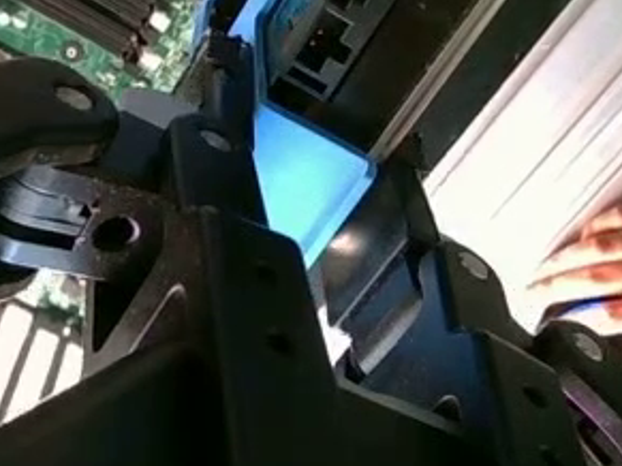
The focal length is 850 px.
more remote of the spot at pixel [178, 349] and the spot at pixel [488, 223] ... The spot at pixel [488, 223].
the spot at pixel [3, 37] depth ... 41.7 cm.
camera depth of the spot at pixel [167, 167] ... 11.0 cm.
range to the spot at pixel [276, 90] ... 14.6 cm.
